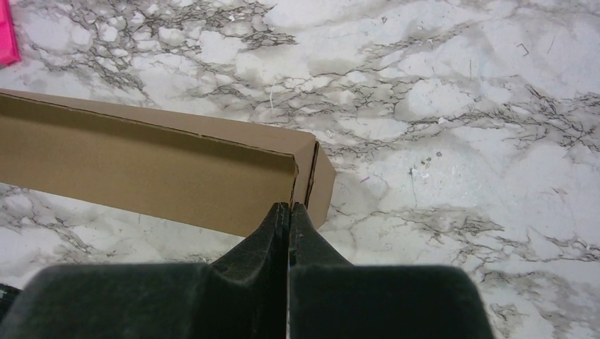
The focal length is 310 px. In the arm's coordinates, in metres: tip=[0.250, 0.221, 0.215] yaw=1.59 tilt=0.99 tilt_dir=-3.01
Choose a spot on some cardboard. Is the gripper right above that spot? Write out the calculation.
Cardboard: at (194, 169)
Going straight down, the gripper lands at: (330, 206)
Error right in the image ≈ -0.063 m
Error up in the image ≈ 0.023 m
Image right, in the arm's axes = (cos(yaw), sin(yaw)) = (cos(1.59), sin(1.59)) = (-0.019, 1.000)
Image up, in the arm's axes = (-sin(yaw), cos(yaw)) = (-1.000, -0.019)
Move = error right × image right + error up × image up = -0.063 × (-0.019, 1.000) + 0.023 × (-1.000, -0.019) = (-0.022, -0.063) m
New position = tip + move = (0.250, 0.221) + (-0.022, -0.063) = (0.228, 0.158) m
Length of the move = √((-0.022)² + (-0.063)²) = 0.067 m
Lined up (within 0.02 m)? 0.067 ≥ 0.02, so no
